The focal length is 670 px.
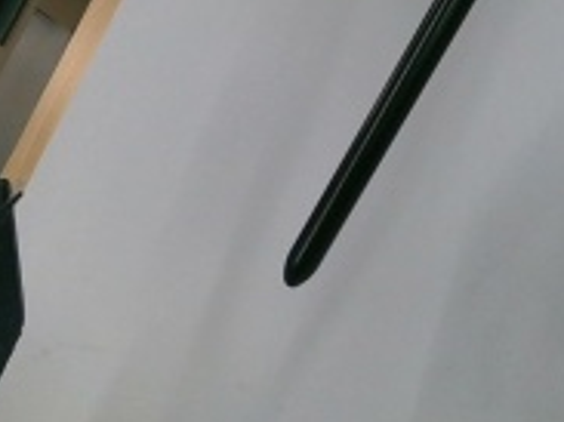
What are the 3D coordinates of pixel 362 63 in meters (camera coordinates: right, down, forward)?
(0.031, -0.057, 0.258)

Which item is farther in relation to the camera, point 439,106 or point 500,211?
point 439,106

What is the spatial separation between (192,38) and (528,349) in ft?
0.784

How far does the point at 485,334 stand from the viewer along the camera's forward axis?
18.3 centimetres

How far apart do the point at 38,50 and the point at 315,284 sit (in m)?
2.131

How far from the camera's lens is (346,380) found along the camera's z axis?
0.664 feet

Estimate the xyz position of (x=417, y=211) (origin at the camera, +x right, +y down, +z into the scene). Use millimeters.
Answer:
(42, 0, 213)

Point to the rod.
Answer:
(392, 100)

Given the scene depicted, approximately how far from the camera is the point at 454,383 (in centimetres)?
18.2

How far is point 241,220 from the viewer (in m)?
0.262

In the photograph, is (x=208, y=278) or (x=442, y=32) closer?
(x=442, y=32)

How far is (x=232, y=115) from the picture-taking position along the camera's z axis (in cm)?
29.4

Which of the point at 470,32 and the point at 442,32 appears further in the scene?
the point at 470,32

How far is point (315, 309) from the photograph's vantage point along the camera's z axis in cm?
22.1

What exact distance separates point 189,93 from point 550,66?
17.4 centimetres

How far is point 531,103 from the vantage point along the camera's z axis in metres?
0.204

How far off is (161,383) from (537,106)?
0.528 feet

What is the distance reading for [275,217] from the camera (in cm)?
25.1
